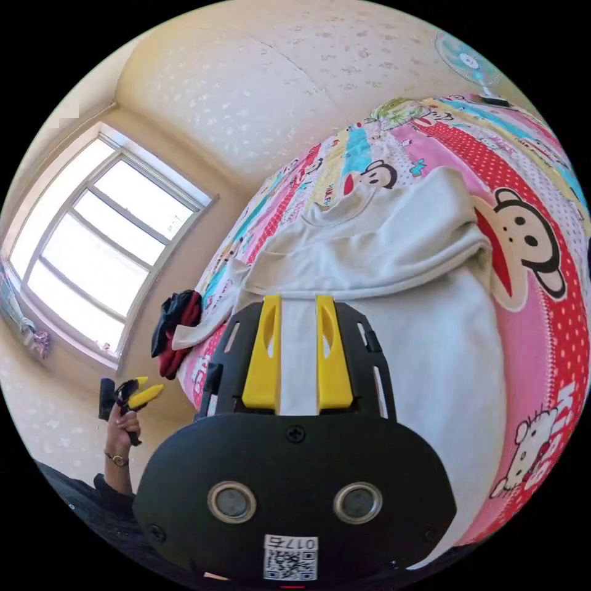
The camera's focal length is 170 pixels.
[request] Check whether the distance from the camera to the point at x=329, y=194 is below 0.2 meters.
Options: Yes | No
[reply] No
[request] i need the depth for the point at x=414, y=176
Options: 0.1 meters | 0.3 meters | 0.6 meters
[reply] 0.3 meters
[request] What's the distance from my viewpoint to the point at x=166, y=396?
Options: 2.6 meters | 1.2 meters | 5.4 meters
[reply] 1.2 meters
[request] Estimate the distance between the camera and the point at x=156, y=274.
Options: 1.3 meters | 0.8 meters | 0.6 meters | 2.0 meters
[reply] 1.3 meters
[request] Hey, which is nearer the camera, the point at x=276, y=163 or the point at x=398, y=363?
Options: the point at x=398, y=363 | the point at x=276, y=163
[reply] the point at x=398, y=363
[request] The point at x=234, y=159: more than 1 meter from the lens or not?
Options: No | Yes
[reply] Yes
